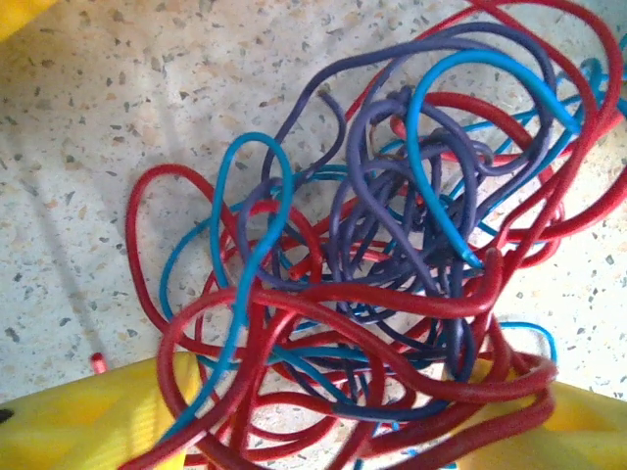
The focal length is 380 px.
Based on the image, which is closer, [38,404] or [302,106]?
[38,404]

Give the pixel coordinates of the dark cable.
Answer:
(372, 113)

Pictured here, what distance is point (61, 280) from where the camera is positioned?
0.10 m

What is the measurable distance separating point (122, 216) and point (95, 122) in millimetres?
24

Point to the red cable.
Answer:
(372, 296)

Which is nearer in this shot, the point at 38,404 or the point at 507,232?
the point at 38,404

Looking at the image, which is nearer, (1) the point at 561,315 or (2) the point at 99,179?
(2) the point at 99,179

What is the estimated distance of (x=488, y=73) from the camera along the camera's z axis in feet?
0.36

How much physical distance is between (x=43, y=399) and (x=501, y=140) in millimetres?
127

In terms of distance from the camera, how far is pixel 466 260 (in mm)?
81

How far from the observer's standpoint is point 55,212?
96 mm

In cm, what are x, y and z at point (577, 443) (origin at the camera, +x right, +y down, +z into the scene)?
(4.0, 3.1, 5.7)

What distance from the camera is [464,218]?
3.46 inches

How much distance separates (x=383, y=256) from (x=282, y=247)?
2.8cm

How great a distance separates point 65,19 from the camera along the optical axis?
0.09 metres

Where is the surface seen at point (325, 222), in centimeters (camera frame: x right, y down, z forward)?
(0.3, -0.3, 10.4)

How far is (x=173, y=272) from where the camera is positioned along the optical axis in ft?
0.34

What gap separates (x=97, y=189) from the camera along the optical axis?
97 mm

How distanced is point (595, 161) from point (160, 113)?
0.428ft
